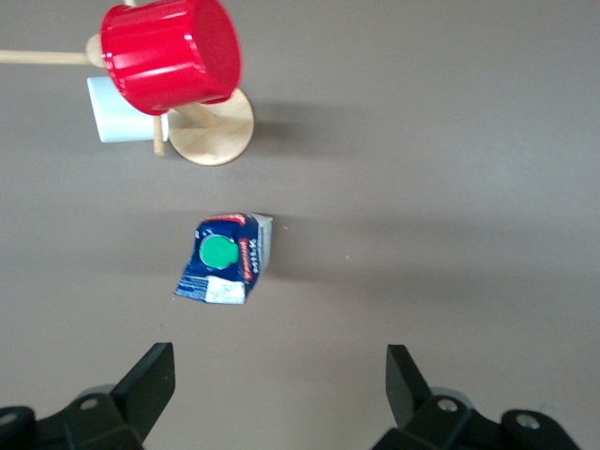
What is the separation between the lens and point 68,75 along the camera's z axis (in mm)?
517

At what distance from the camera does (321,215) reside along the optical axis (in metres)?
0.545

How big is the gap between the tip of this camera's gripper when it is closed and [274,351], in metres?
0.431

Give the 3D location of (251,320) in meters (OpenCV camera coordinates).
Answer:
(-0.080, 0.142, 0.567)

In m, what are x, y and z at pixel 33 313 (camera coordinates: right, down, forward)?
(-0.423, 0.133, 0.564)

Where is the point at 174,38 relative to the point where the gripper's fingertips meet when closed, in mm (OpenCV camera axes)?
(-69, -180, 58)

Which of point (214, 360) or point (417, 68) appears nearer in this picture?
point (417, 68)

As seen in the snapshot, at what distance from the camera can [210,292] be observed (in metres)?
0.353

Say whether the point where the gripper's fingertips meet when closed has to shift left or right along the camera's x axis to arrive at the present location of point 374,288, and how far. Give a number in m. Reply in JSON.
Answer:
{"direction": "right", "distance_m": 0.121}

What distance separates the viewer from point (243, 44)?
1.683ft

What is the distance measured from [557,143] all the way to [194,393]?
0.679 metres

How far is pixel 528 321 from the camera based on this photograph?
56.8 cm

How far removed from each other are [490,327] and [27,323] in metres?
0.730

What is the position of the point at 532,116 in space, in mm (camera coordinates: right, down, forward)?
(336, -165, 528)

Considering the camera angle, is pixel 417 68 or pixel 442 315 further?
pixel 442 315

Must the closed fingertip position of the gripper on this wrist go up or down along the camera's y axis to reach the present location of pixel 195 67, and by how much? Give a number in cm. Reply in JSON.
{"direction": "up", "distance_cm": 16.6}

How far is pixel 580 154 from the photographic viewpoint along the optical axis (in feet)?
1.756

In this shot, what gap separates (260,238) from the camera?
1.447ft

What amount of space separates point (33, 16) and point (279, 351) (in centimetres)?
60.2

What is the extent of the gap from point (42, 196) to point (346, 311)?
49.2cm

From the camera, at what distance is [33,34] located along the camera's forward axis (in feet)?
1.674

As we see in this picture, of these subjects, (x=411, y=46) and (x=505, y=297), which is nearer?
(x=411, y=46)

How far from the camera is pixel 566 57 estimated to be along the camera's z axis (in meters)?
0.518

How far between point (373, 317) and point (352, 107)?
1.047ft

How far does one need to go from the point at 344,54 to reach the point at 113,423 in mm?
529
